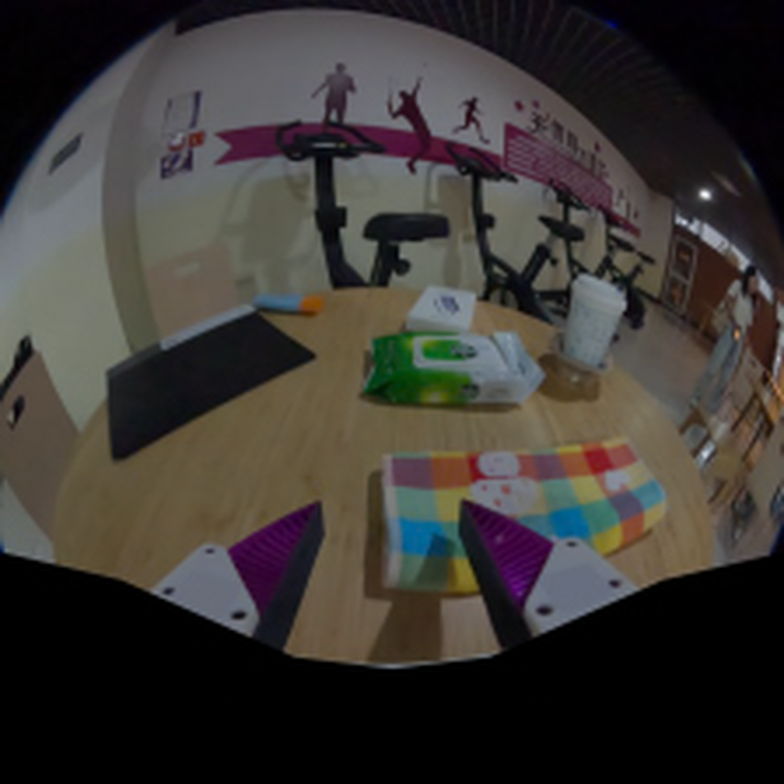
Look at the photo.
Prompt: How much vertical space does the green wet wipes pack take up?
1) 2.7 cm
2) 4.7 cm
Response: 2)

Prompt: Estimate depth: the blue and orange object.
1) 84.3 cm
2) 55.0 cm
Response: 2)

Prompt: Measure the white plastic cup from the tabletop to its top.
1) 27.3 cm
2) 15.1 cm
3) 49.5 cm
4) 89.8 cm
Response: 2)

